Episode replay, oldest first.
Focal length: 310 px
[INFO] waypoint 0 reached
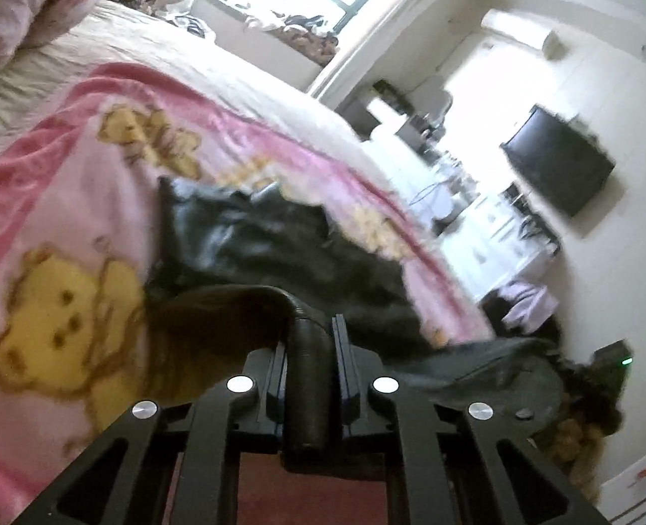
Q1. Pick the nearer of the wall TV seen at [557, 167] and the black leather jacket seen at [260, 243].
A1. the black leather jacket

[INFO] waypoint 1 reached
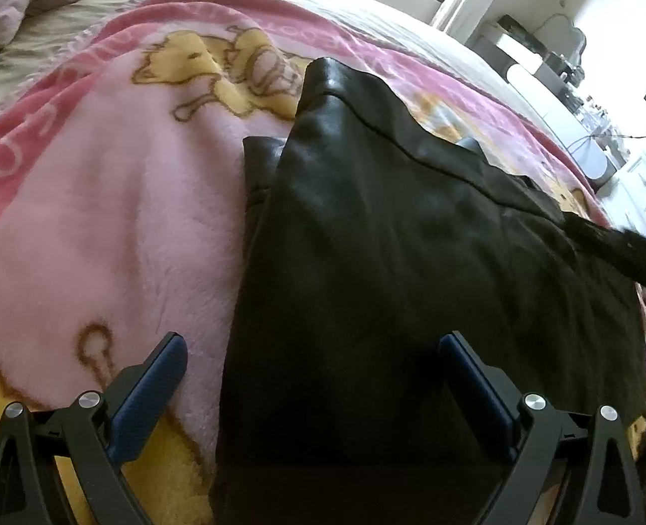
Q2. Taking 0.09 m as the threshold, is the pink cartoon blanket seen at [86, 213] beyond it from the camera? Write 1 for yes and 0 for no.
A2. 1

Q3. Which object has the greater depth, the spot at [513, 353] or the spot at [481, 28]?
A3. the spot at [481, 28]

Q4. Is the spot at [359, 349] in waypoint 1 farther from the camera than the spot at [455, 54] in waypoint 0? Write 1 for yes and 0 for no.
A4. 0

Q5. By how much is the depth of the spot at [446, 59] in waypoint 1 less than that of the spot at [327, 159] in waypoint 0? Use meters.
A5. 0.24 m

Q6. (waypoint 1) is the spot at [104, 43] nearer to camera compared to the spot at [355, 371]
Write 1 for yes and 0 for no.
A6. 0

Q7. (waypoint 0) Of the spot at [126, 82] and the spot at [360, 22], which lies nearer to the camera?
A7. the spot at [126, 82]

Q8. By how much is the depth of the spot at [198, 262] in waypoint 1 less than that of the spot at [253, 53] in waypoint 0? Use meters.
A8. 2.16 m

